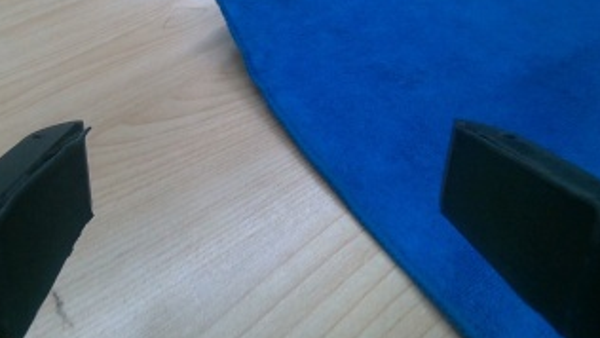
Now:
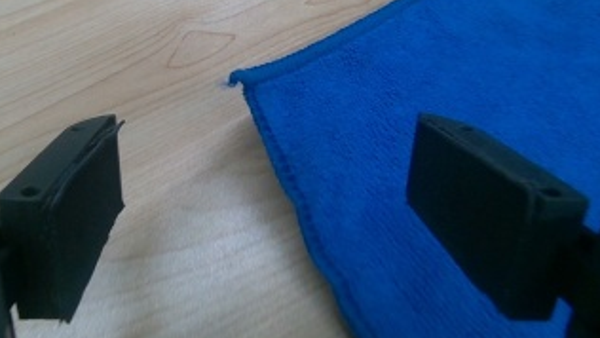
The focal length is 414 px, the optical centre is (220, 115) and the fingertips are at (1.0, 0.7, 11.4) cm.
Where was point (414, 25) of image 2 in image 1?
out of view
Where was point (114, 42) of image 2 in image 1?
[129, 14]
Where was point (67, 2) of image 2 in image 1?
out of view
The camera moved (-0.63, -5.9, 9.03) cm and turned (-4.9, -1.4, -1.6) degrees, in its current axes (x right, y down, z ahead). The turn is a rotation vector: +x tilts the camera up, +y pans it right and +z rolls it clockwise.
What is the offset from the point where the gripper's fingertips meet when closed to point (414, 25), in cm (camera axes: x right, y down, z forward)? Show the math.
Match in image 1: out of view, so can't triangulate
Depth ~ 17.3 cm
Right of the camera = (x - centre x) * depth / focal length = (414 - 220) * 17.3 / 414 = 8.1 cm
Down from the camera = (y - centre y) * depth / focal length = (25 - 115) * 17.3 / 414 = -3.8 cm
Offset = (right, down, depth) - fingertips = (8.1, -3.8, 17.3) - (1.0, 0.7, 11.4) = (7.1, -4.5, 5.9) cm
Between the fingers? no
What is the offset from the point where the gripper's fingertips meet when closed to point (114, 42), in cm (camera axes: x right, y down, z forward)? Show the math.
Match in image 1: (129, 14)
Lens distortion: small
Without the rotation = (129, 14) rotated by (4.9, 1.4, 1.6) degrees = (141, -26)
Disparity in y = -26 - 42 = -68 px
Pixels from centre = -26 - 115 = -141 px
Depth = (focal length * move down - pixels from centre * move ahead) / disparity = (414 * (-5.9) - (-141) * 9.03) / (-68) = (-2442.6 - (-1273.23)) / (-68) = -1169.37 / (-68) = 17.2 cm
Right of the camera = (x - centre x) * depth / focal length = (114 - 220) * 17.2 / 414 = -4.4 cm
Down from the camera = (y - centre y) * depth / focal length = (42 - 115) * 17.2 / 414 = -3.0 cm
Offset = (right, down, depth) - fingertips = (-4.4, -3.0, 17.2) - (1.0, 0.7, 11.4) = (-5.4, -3.7, 5.8) cm
Between the fingers? no
